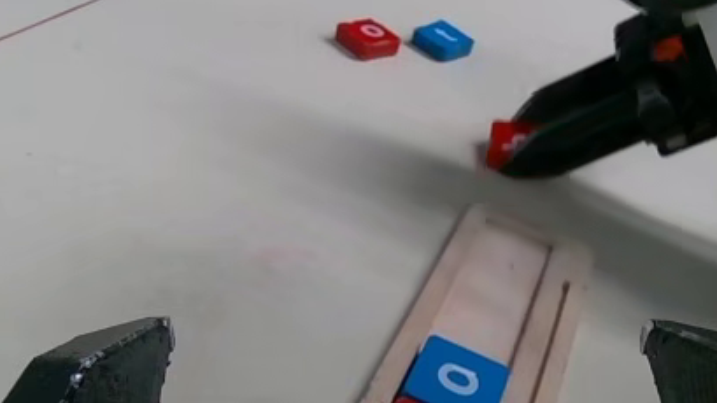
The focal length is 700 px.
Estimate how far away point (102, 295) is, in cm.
24.8
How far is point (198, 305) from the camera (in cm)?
25.5
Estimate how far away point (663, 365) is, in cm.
9.9
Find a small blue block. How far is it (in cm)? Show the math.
Pixel: (460, 382)
Edges: (415, 363), (500, 401)
Size in the image = √((500 - 415)² + (401 - 363)²) = 93 px
Actual size ≈ 3.1 cm
Depth = focal length × actual size / size in the image = 700 × 3.1 / 93 = 23.3 cm
